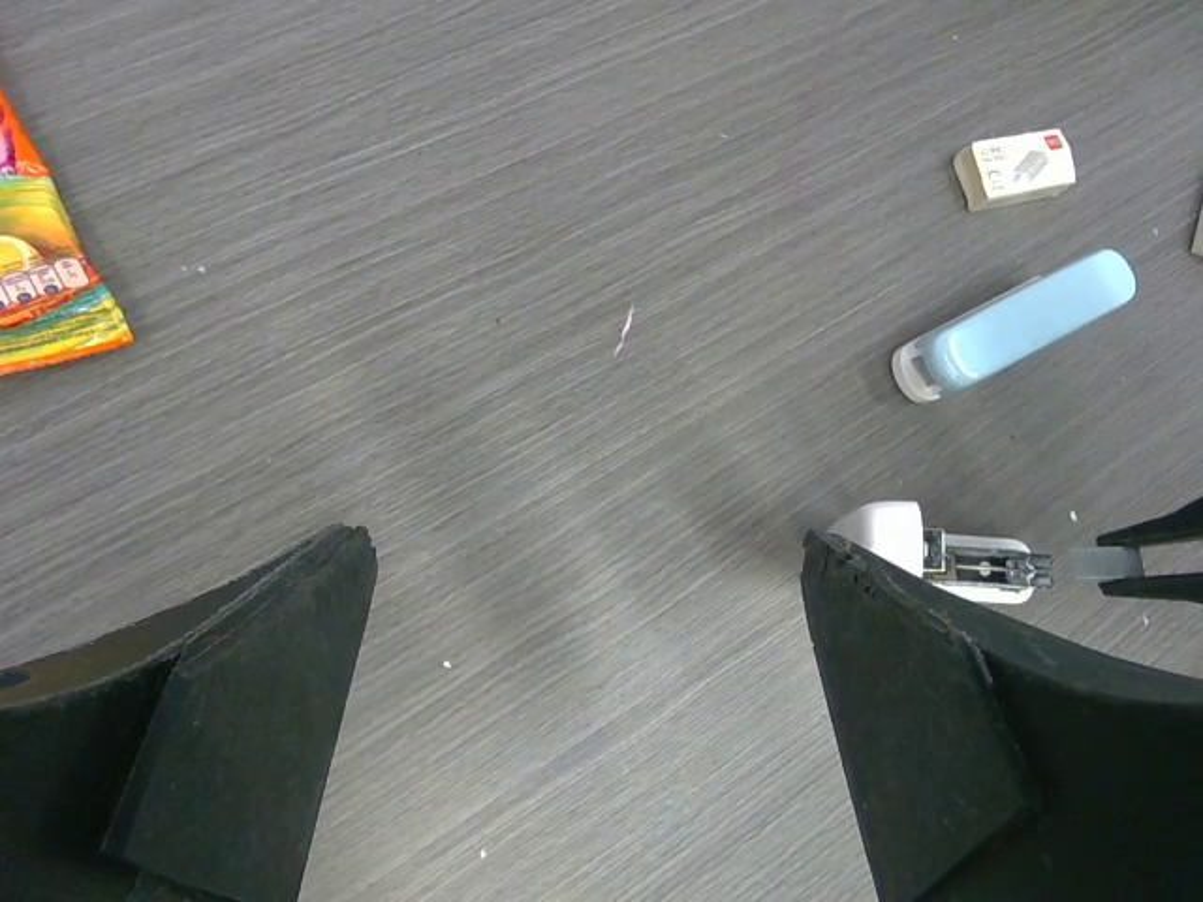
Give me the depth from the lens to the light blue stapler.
Approximately 32.0 cm
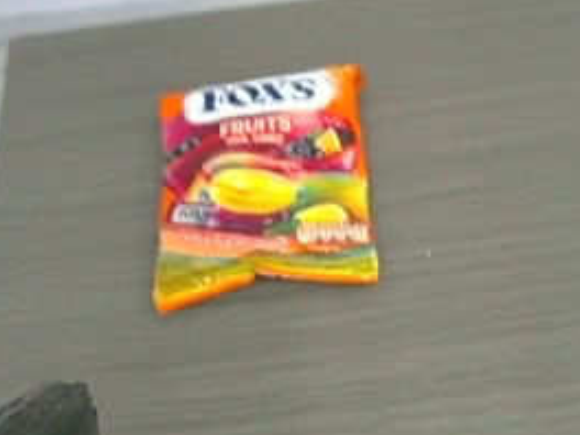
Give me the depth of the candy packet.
Approximately 51.8 cm
